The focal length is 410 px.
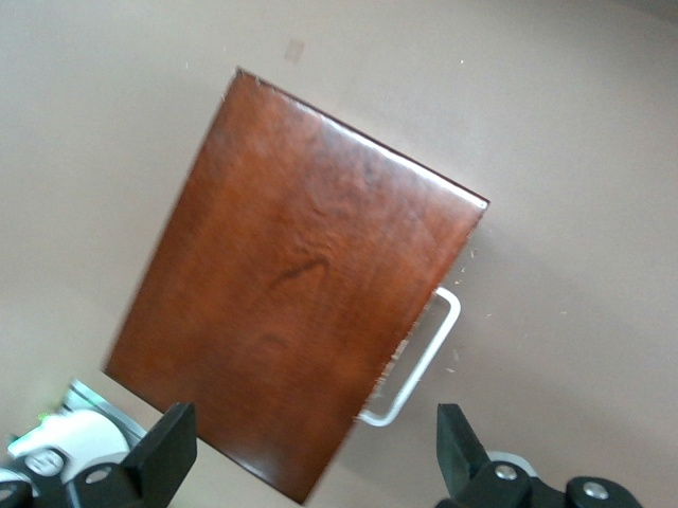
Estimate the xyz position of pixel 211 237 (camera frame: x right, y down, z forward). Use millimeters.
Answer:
(-126, -20, 396)

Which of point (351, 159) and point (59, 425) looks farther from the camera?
point (59, 425)

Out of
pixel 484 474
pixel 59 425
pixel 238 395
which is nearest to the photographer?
pixel 484 474

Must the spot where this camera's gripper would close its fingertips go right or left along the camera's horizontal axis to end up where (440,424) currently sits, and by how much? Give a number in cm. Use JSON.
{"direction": "right", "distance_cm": 4.5}

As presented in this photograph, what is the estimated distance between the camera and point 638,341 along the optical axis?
0.52 m

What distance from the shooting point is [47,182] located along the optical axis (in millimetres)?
676

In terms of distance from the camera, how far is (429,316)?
1.857ft

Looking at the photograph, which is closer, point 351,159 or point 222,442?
point 351,159

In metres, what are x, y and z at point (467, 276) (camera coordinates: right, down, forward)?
(0.168, 0.024, 0.551)

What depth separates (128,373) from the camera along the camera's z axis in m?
0.43

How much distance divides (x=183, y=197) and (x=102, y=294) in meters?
0.39

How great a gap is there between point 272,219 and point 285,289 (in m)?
0.07

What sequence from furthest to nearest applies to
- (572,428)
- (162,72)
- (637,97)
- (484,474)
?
(162,72), (572,428), (637,97), (484,474)

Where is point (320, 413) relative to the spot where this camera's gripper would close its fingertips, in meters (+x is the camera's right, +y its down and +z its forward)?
(-0.011, 0.086, 0.228)

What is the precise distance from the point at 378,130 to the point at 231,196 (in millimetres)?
258

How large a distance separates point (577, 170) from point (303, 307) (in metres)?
0.39

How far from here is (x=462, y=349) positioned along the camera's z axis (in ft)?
1.84

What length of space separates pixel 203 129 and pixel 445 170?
0.36 metres

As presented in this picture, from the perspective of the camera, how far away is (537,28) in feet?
1.66

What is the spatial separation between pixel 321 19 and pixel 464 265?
0.39m

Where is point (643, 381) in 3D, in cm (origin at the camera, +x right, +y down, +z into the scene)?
(38.5, 15.7, 52.0)

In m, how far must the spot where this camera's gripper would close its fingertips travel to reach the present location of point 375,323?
0.21

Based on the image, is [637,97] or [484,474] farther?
[637,97]

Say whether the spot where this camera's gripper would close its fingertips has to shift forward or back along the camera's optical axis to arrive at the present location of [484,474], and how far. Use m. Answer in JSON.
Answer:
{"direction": "back", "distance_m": 0.060}

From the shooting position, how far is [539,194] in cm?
52.5

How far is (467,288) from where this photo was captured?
553mm

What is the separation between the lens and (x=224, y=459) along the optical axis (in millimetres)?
659
